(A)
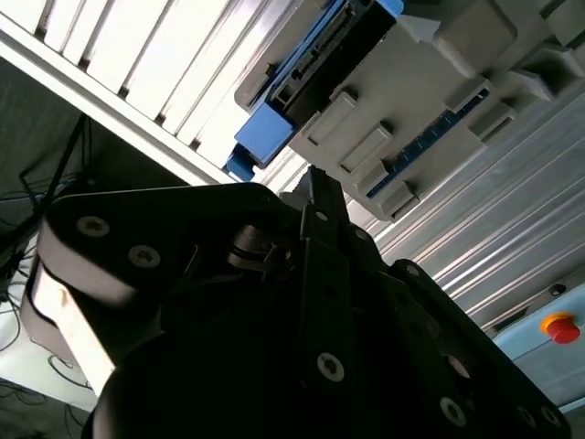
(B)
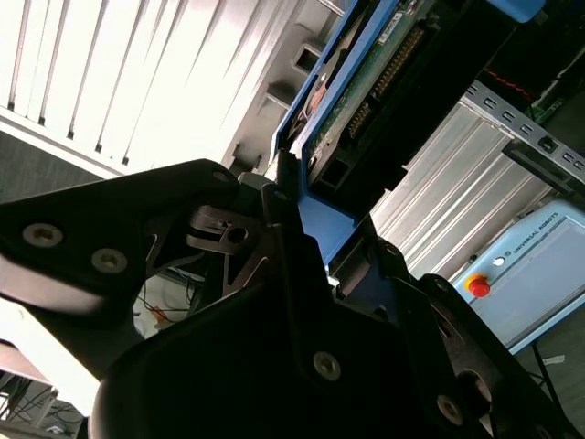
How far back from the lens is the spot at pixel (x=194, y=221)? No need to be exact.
about 0.10 metres
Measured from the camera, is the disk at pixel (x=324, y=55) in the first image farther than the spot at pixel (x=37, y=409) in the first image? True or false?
false
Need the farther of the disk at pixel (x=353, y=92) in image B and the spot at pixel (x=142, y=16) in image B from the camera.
the spot at pixel (x=142, y=16) in image B
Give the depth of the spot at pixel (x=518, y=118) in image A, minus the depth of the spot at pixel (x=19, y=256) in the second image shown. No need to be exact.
0.27 metres
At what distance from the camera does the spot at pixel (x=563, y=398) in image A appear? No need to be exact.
about 0.51 metres
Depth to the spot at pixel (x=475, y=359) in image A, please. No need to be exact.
about 0.09 metres
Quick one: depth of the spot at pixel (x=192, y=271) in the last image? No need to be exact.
about 1.43 metres
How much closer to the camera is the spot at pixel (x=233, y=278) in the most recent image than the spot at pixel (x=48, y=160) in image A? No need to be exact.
1.19 metres
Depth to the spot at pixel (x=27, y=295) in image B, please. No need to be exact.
about 0.07 metres
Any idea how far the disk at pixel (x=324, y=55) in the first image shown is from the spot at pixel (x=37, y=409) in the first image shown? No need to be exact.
about 2.60 metres
